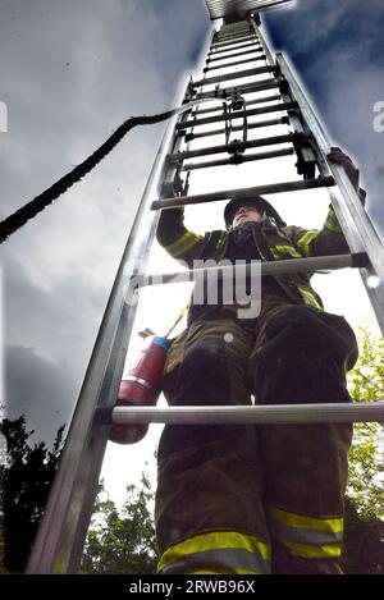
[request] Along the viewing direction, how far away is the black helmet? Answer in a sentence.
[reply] It's 2.10m away.
